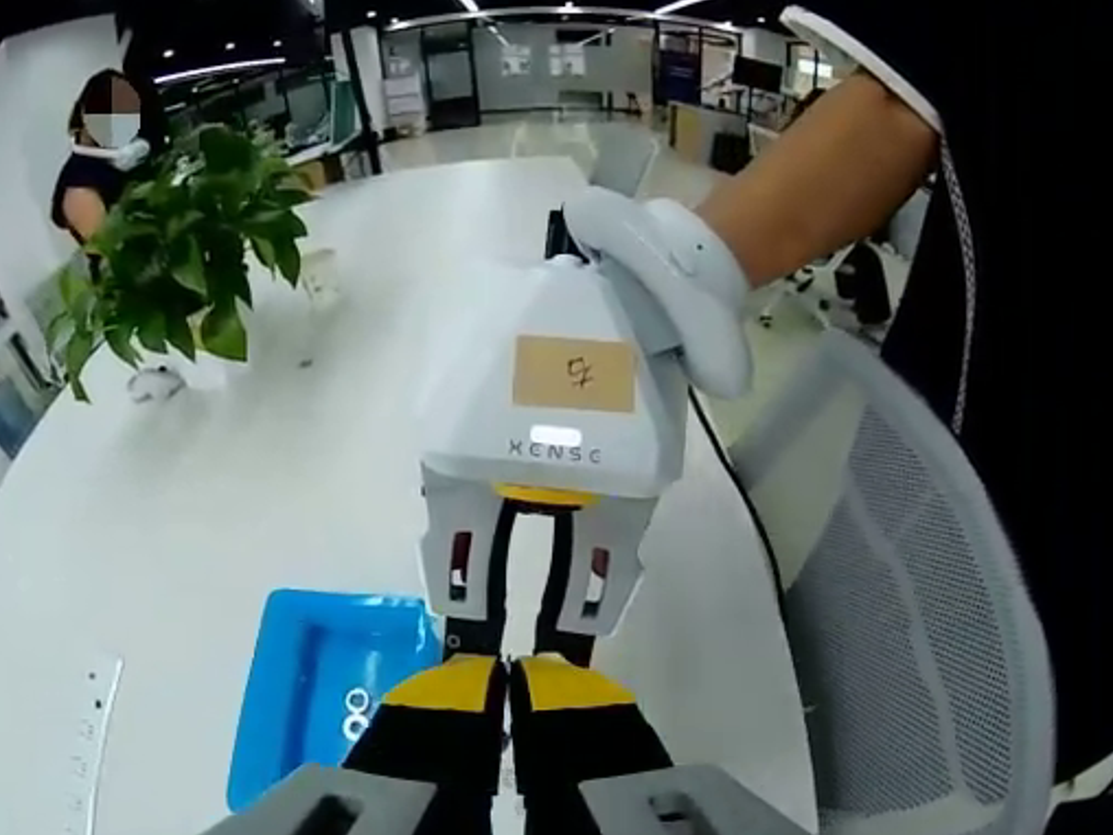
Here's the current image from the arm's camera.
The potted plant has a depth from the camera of 0.374 m.
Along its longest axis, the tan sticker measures 0.025 m.
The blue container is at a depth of 0.303 m.
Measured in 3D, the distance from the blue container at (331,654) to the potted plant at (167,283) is 0.408 m.
